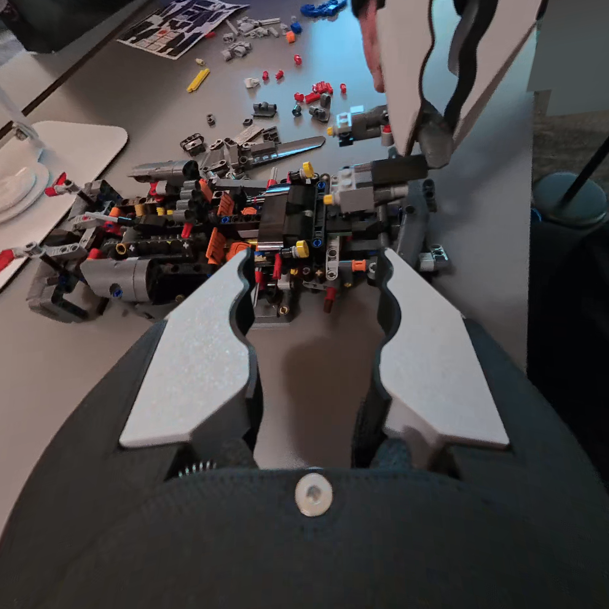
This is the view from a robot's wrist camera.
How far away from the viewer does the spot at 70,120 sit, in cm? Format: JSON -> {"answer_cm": 36.9}
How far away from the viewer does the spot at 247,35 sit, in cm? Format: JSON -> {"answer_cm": 38.3}
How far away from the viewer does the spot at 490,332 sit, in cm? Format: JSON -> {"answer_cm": 17.7}
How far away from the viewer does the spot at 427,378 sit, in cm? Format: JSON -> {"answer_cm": 7.4}
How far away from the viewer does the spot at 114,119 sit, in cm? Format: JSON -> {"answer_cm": 35.3}
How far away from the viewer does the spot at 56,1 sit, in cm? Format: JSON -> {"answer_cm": 44.5}
